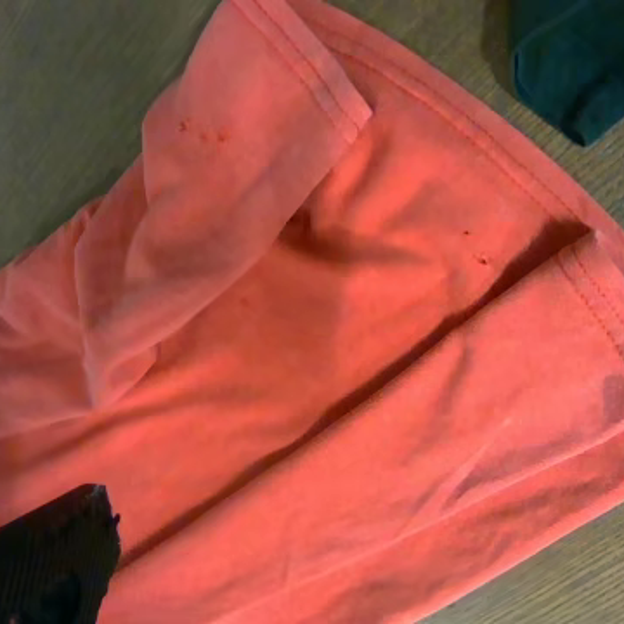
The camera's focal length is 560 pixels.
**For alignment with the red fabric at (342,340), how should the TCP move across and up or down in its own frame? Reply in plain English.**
The in-plane displacement from the gripper axis to the red fabric at (342,340) amounts to 1.6 cm to the left and 3.8 cm down.

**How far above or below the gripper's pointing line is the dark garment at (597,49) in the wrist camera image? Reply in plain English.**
I'd say 7.3 cm up.

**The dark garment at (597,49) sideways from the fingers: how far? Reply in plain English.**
For the dark garment at (597,49): 7.4 cm to the right.

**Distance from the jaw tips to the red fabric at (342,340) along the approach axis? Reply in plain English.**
I'd say 13.7 cm.

